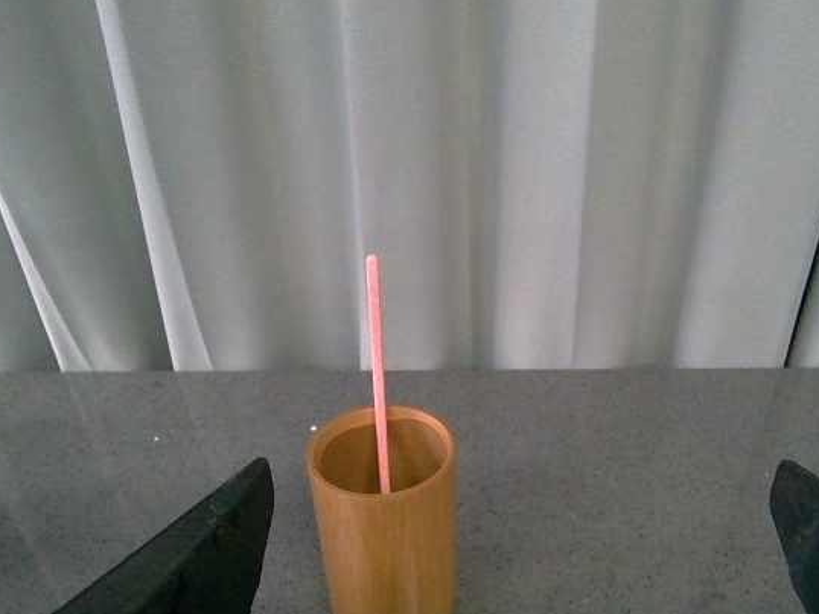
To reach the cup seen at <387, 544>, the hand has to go left.
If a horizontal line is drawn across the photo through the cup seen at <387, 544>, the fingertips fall above it.
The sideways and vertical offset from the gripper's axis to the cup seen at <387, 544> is 5 centimeters left and 19 centimeters down.
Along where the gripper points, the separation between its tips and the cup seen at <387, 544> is 15 centimeters.
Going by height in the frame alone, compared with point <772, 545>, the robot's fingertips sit higher.
